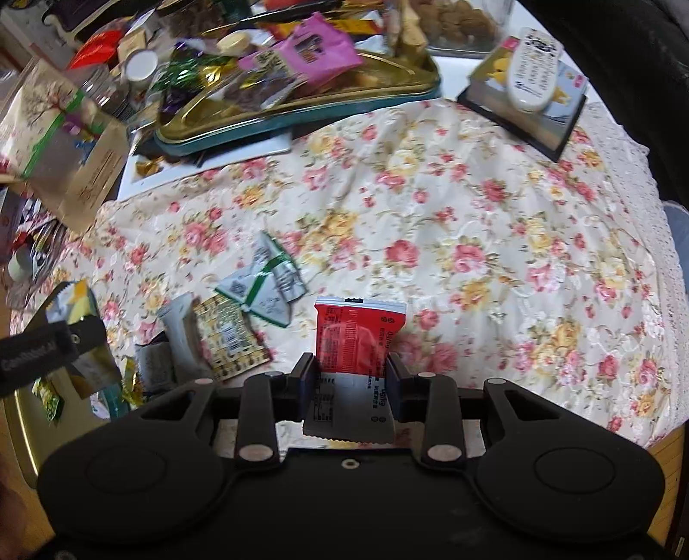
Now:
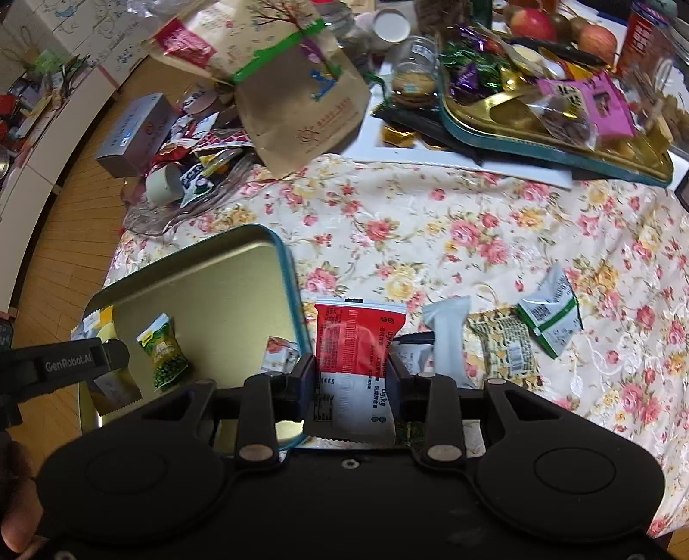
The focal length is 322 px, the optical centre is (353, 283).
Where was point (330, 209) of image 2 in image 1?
[108, 249]
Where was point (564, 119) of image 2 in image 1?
[246, 91]
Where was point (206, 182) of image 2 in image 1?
[41, 255]
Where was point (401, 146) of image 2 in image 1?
[147, 175]
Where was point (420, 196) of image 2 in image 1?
[162, 214]
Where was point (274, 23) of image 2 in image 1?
[42, 116]
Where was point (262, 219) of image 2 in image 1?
[74, 273]
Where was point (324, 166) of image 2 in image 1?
[102, 215]
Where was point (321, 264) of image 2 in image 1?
[109, 296]
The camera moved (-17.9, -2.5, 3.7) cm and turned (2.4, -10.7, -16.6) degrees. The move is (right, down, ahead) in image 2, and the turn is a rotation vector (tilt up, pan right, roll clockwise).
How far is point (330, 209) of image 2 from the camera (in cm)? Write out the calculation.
Same point in image 1: (108, 249)
Lens distortion: too large to triangulate
Depth by eye ≈ 29.8 cm
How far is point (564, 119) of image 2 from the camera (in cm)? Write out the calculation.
Same point in image 1: (246, 91)
Lens distortion: too large to triangulate
Depth by eye ≈ 20.5 cm
